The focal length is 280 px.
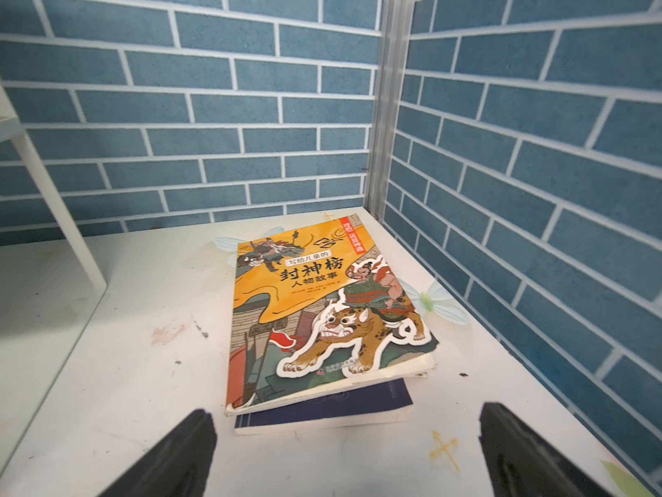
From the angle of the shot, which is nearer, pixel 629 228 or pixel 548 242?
pixel 629 228

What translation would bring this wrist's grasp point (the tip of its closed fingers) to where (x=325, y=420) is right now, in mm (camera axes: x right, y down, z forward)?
(-8, 71, 120)

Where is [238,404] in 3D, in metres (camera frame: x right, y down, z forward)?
(-0.069, 0.109, 0.207)

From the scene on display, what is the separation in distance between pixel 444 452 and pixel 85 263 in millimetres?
386

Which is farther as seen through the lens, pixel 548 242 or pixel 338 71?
pixel 338 71

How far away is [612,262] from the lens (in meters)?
0.23

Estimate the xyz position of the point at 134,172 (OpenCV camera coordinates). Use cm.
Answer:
(-29.3, -10.6, 42.9)

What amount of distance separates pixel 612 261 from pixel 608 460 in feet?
0.48

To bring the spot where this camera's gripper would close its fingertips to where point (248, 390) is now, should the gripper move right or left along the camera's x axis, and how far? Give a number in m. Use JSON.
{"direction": "left", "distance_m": 0.068}

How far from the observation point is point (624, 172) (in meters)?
0.21

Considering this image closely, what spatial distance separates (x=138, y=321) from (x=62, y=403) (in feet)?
0.27

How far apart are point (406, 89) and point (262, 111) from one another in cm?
23.0

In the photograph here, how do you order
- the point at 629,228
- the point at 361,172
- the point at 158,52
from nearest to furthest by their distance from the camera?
1. the point at 629,228
2. the point at 158,52
3. the point at 361,172

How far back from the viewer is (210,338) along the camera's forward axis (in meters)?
0.28

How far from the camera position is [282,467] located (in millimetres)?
188

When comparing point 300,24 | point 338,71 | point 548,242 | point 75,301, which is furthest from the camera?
point 338,71

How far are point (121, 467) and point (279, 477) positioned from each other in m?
0.10

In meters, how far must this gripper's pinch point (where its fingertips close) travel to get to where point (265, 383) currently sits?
0.14

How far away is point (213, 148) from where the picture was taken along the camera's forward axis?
45.2 centimetres

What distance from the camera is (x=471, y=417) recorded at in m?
0.22

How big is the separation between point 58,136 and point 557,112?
0.58 metres

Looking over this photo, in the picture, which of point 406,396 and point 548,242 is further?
point 548,242

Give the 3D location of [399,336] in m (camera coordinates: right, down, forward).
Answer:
(0.062, 0.074, 0.247)

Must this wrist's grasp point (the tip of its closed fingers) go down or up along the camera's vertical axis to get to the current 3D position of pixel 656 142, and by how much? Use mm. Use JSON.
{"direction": "up", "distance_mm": 125}

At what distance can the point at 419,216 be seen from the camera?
0.47 m

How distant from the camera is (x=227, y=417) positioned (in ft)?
0.70

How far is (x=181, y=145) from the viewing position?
43.4cm
